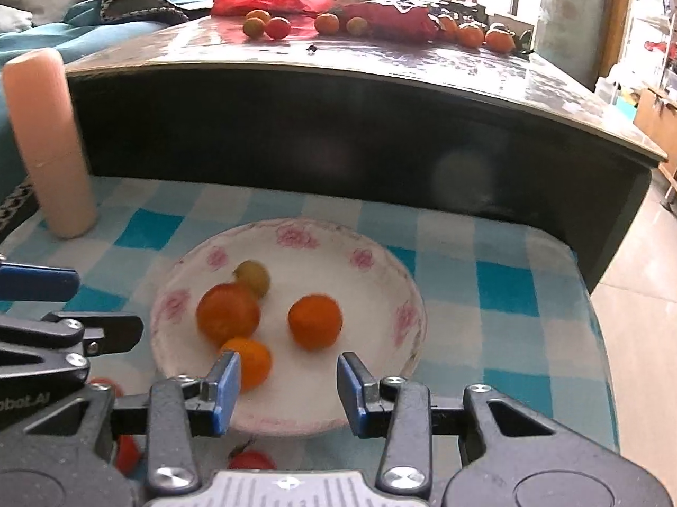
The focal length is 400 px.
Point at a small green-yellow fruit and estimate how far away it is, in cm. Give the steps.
Position in the image: (252, 276)
Edge pixels: (239, 264), (269, 288)
Size in pixels = sqrt((269 - 239)**2 + (288 - 264)**2) = 38 px
Physical size ~ 2.7 cm
Distance = focal length * physical size / size in pixels = 400 * 2.7 / 38 = 28.4 cm
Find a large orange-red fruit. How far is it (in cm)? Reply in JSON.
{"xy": [228, 313], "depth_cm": 23.6}
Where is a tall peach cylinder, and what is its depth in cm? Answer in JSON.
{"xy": [50, 146], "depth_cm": 28.1}
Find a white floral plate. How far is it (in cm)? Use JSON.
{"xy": [407, 288], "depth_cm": 25.8}
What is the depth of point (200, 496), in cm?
5.1
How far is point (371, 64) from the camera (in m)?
0.289
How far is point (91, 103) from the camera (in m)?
0.356
